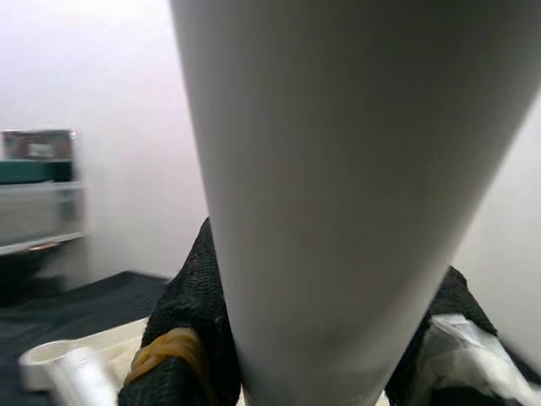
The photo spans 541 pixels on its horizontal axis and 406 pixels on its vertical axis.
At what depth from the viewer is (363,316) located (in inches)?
2.42

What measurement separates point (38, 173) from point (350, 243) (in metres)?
0.961

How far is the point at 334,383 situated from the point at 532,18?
0.202 feet

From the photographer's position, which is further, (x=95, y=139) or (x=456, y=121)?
(x=95, y=139)

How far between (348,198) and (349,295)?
0.066 ft

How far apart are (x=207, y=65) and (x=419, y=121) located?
2.8 centimetres

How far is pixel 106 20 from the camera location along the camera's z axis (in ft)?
2.522

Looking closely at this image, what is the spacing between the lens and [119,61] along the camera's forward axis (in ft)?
2.508

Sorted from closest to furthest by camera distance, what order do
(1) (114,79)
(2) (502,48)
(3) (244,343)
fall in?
(2) (502,48) < (3) (244,343) < (1) (114,79)

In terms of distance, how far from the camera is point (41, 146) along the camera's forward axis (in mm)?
877

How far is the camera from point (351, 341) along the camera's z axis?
0.210 ft

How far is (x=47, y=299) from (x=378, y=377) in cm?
82.8

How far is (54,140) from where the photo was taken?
2.811ft

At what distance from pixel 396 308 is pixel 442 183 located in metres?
0.026

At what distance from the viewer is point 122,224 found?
0.796 meters

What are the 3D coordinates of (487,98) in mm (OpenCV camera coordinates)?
(27, -12, 41)

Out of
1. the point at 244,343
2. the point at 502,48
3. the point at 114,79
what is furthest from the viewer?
the point at 114,79

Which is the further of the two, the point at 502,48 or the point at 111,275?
the point at 111,275

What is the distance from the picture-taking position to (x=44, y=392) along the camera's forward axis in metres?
0.393

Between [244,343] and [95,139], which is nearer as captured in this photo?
[244,343]

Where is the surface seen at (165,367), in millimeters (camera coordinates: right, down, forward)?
(-19, 30, 61)

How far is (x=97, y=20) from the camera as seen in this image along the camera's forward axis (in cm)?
77.6

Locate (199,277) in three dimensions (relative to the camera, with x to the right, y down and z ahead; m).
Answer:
(-0.014, 0.015, 0.067)
